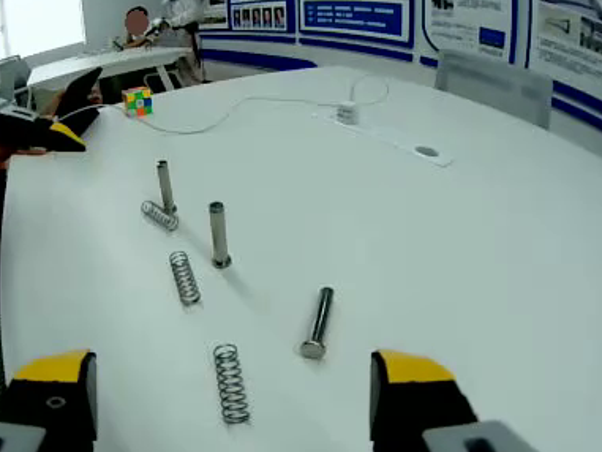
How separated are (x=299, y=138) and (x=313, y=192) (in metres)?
0.173

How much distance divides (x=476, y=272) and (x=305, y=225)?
0.577ft

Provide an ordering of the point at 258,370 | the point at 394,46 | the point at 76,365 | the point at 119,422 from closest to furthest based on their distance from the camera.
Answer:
the point at 76,365 → the point at 119,422 → the point at 258,370 → the point at 394,46

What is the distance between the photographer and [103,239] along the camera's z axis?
0.287 meters

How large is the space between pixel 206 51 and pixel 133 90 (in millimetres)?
3940

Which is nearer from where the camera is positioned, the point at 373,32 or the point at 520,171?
the point at 520,171

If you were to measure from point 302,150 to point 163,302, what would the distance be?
0.319m

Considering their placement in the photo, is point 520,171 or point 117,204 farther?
point 520,171

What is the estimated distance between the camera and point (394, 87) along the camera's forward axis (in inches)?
35.95

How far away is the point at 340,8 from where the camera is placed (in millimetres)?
2235

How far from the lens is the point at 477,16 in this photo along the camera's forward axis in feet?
5.095

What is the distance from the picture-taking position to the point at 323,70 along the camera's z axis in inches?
42.82

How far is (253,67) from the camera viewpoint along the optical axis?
3.355 meters

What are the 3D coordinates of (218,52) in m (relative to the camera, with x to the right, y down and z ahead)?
(-0.968, -2.179, 3.692)

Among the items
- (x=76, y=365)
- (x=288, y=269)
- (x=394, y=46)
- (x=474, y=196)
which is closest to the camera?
(x=76, y=365)

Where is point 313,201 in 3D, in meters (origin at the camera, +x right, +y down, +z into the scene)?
(0.014, -0.027, 0.367)

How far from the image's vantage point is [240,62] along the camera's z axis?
11.365ft

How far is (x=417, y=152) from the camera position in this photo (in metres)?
0.504

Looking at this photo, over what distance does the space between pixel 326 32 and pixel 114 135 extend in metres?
2.478

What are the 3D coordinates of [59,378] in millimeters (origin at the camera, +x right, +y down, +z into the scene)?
(-66, 47, 70)

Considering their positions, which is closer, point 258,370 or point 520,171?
point 258,370

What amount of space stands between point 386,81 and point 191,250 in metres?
0.939

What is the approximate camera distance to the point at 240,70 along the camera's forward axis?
3.533m
